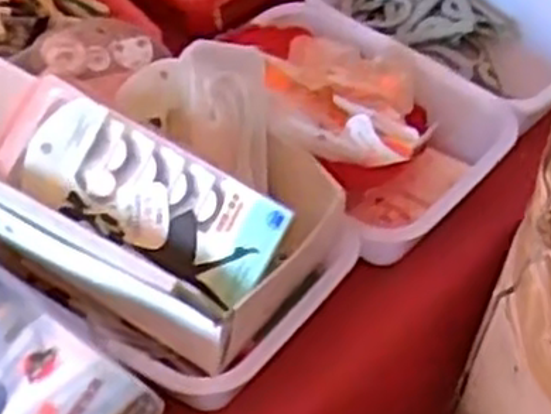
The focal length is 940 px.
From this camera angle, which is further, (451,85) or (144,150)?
(451,85)

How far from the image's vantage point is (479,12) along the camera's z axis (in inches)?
40.53

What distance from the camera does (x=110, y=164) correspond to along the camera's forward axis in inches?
27.07

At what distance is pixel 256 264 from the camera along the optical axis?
26.26 inches

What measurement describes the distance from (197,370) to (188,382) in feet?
0.086

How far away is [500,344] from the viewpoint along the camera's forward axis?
2.467 feet

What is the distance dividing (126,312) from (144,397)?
13.0 centimetres

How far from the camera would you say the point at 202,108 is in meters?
0.722

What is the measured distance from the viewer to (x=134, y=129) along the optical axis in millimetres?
688

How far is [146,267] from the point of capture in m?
0.651

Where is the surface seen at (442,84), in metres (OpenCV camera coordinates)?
(0.157, -0.116, 0.881)

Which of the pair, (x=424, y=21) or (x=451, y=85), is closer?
(x=451, y=85)

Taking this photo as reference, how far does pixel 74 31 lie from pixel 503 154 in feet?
1.235

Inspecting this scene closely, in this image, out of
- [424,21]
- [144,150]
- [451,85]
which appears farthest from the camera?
[424,21]

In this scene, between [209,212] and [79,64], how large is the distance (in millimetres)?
174

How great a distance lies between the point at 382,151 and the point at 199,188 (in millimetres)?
161

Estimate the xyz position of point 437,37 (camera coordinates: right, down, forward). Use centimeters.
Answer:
(17.0, -17.8, 99.0)

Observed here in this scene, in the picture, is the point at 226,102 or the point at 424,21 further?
the point at 424,21

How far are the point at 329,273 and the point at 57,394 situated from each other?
24.6 cm

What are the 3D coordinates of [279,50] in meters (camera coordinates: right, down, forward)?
(0.005, -0.152, 0.930)

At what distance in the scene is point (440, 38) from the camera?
3.246 feet

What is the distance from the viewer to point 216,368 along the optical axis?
26.87 inches

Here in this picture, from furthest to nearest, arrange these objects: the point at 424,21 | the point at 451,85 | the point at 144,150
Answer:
the point at 424,21, the point at 451,85, the point at 144,150
